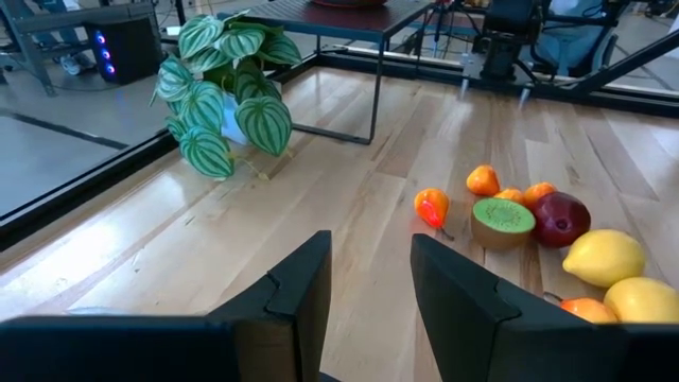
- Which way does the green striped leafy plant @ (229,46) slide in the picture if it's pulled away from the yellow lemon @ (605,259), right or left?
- left
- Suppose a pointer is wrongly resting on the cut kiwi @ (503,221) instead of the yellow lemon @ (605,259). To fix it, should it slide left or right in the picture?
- right
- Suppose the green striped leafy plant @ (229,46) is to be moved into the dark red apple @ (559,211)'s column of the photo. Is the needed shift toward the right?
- yes
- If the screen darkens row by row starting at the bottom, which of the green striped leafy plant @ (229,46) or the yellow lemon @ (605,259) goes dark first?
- the yellow lemon
